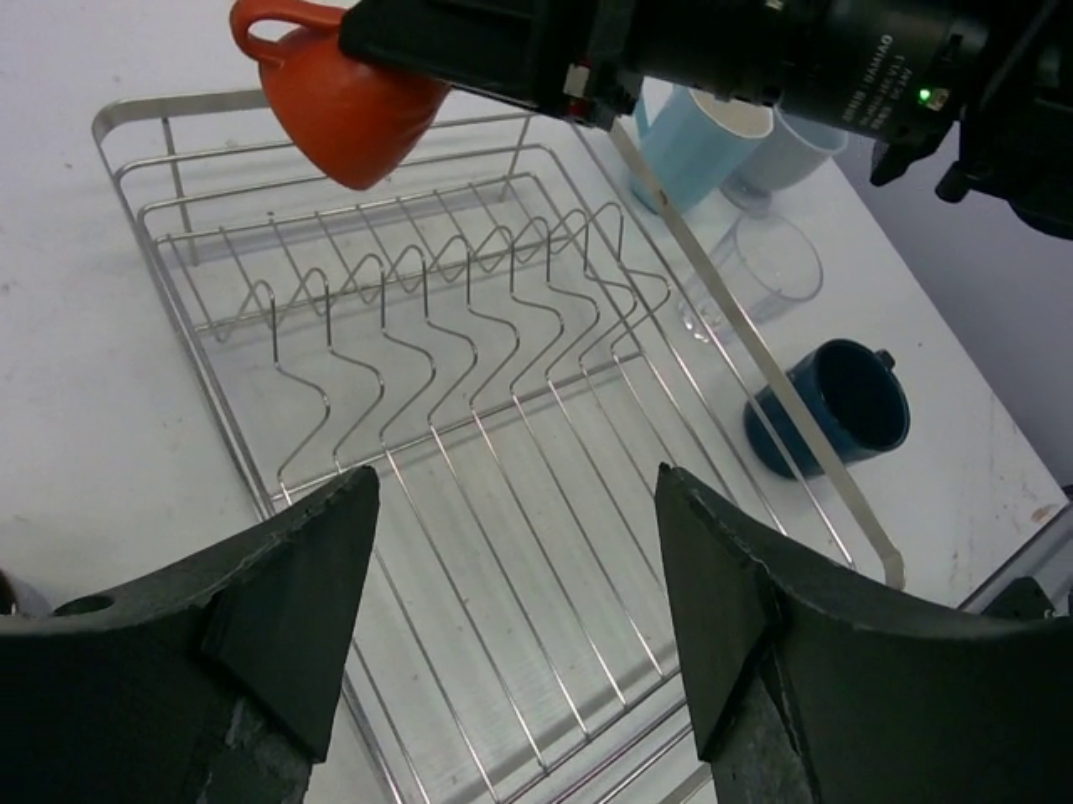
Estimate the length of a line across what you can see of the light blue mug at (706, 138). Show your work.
Actual span ~ 8.1 cm
Edge pixels: (671, 94), (733, 171)
Span in pixels = sqrt((733 - 671)**2 + (171 - 94)**2) = 99 px
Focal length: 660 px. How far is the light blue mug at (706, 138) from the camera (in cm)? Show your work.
Depth = focal length * actual span / span in pixels = 660 * 8.1 / 99 = 54.0 cm
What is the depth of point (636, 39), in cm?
21.6
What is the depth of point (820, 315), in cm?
62.7
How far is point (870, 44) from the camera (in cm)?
19.9
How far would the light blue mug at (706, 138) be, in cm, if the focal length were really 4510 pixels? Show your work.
Depth = focal length * actual span / span in pixels = 4510 * 8.1 / 99 = 369.0 cm
